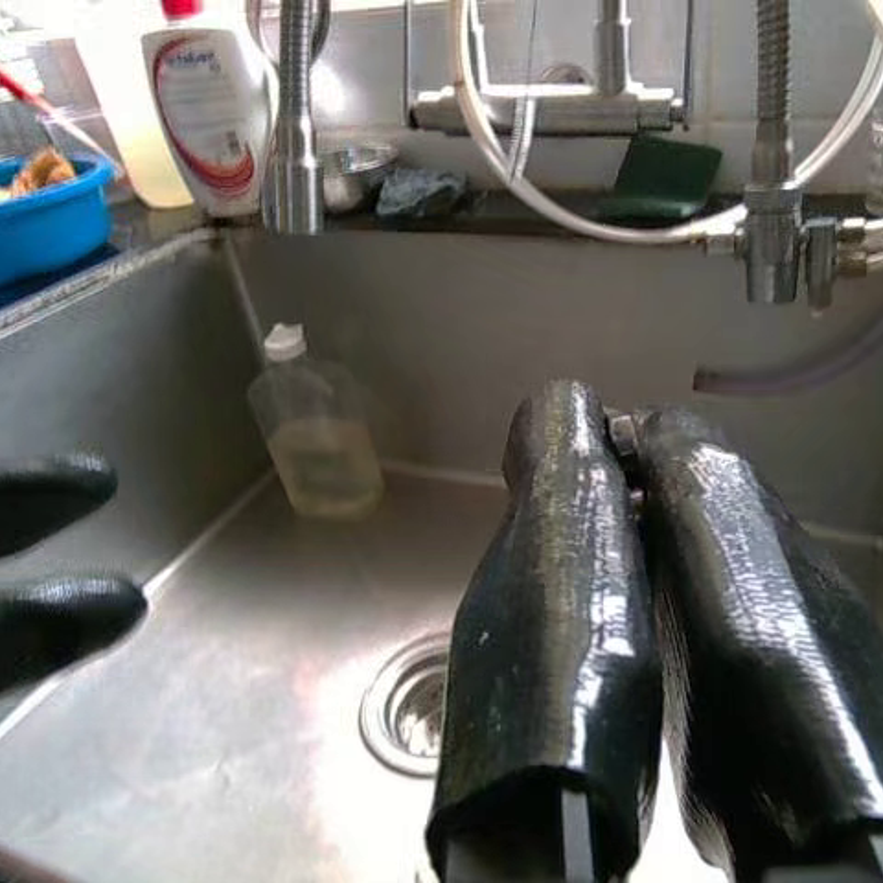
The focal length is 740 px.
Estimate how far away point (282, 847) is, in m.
0.404
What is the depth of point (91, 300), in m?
0.498
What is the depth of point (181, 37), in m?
0.521
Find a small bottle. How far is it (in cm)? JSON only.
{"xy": [306, 400], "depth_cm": 56.5}
